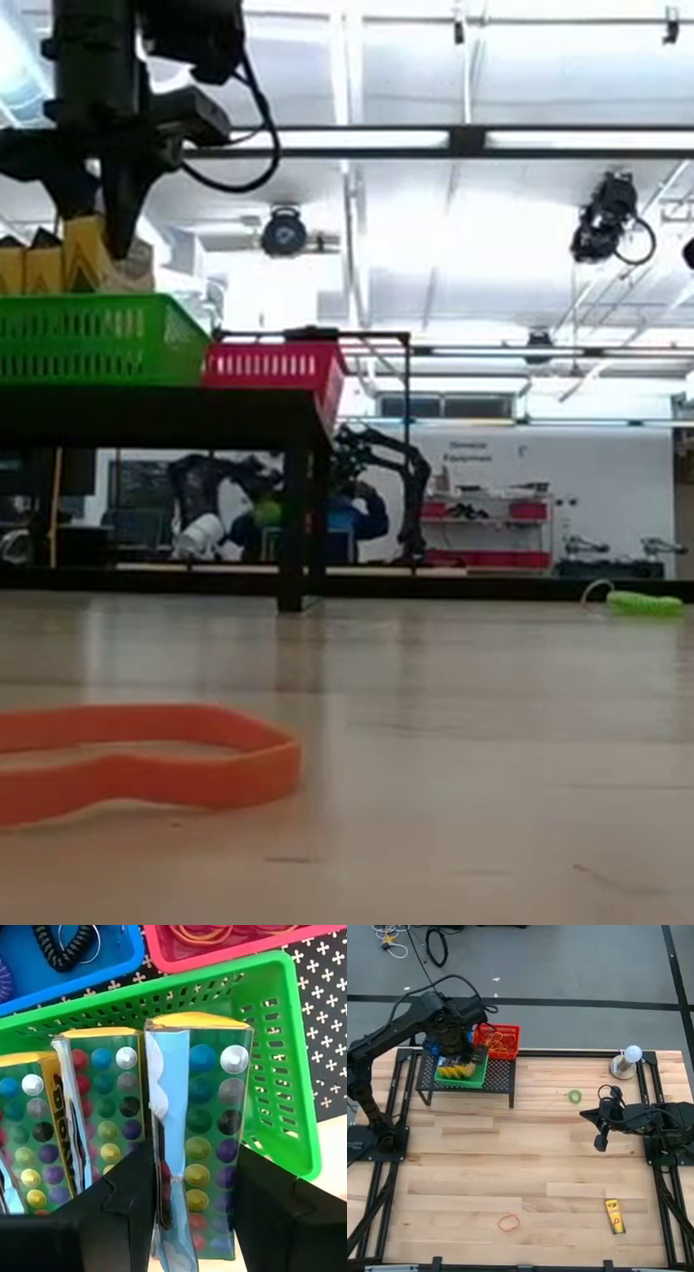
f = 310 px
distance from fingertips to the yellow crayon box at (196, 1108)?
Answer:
0.037 m.
